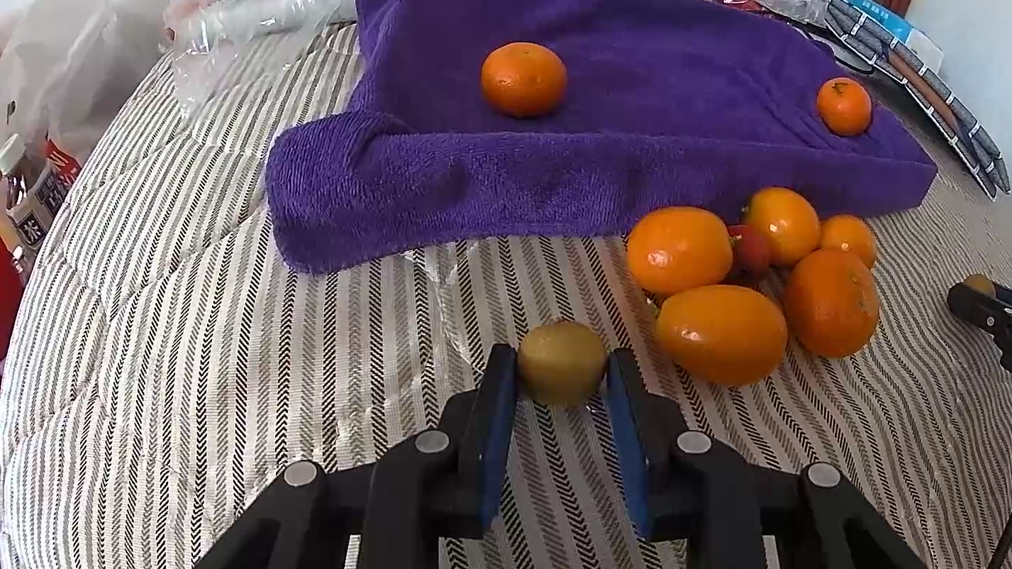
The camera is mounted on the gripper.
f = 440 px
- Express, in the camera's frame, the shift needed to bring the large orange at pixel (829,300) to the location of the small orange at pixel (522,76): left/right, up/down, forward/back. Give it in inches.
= left by 4.3; up by 3.7; forward by 2.1
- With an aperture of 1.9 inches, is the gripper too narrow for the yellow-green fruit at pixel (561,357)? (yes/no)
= No
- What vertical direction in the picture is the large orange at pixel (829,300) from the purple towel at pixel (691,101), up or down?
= down
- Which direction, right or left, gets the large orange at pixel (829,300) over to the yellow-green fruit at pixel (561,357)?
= left
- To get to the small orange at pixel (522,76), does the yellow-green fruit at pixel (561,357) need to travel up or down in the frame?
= up
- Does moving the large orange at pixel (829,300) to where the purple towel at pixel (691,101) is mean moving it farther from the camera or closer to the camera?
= farther
